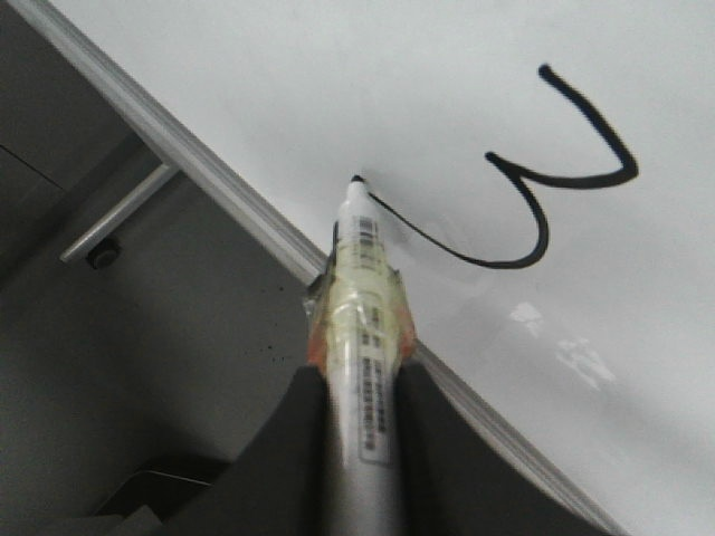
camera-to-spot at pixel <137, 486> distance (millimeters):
893
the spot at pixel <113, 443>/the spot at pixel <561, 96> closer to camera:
spot at pixel <561, 96>
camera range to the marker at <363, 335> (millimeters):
117
